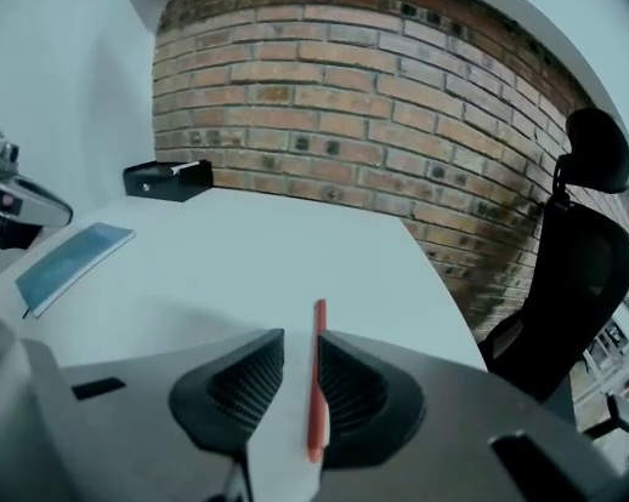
lens-to-point at x=370, y=307 distance ... 21.2 centimetres.
farther target (the point at x=227, y=372, the point at x=369, y=244) ... The point at x=369, y=244.
the point at x=227, y=372 → the point at x=369, y=244 length ... 31.6 centimetres.
estimated depth of the point at x=313, y=73 ... 32.8 centimetres.
distance from camera to the point at x=267, y=314 ... 18.3 centimetres.
measured distance the point at x=370, y=307 to the point at x=313, y=73 ... 50.5 centimetres.
true distance the point at x=181, y=201 to the point at x=237, y=308 ... 36.2 centimetres.
lens-to-point at x=237, y=308 distance ... 18.2 centimetres.
